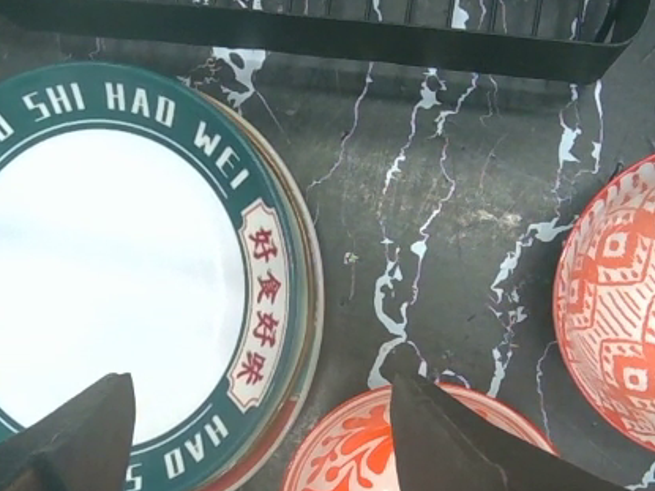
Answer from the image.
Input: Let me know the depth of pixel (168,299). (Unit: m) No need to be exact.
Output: 0.30
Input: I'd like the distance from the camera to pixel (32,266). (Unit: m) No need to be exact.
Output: 0.31
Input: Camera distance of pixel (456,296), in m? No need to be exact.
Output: 0.32
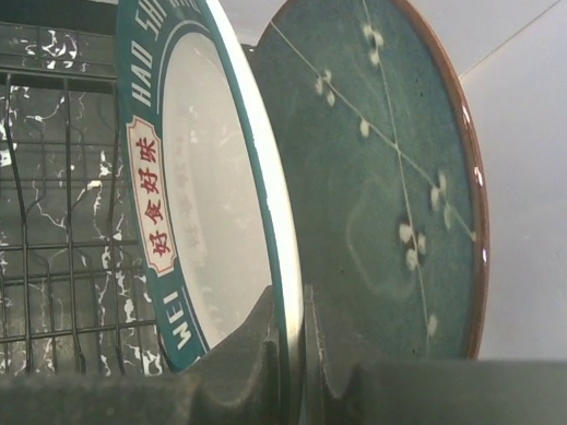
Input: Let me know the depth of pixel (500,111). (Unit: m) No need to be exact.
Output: 0.63
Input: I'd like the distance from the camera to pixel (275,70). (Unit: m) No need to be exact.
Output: 0.25
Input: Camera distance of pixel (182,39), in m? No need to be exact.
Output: 0.19
